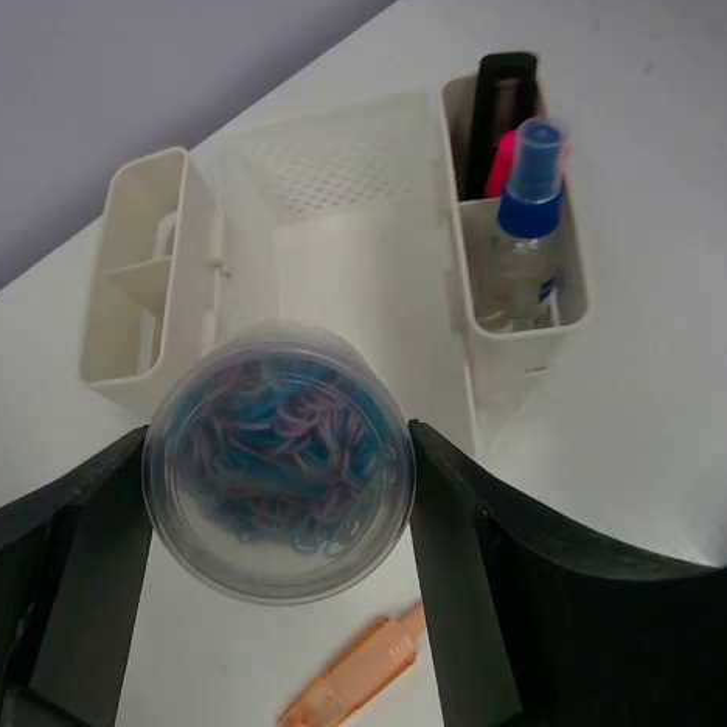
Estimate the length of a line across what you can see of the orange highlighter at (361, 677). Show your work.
Real span: about 2.4 cm
Endpoints: (341, 655), (376, 693)
Apparent span = sqrt((376 - 341)^2 + (693 - 655)^2) = 52 px
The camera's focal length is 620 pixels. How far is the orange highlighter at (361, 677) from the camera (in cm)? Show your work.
Distance from the camera = focal length * real span / apparent span = 620 * 2.4 / 52 = 28.6 cm
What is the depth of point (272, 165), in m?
0.353
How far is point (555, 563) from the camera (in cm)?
6.7
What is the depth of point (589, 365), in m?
0.335
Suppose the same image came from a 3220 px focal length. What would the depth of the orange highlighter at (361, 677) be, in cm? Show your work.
Distance from the camera = focal length * real span / apparent span = 3220 * 2.4 / 52 = 148.6 cm
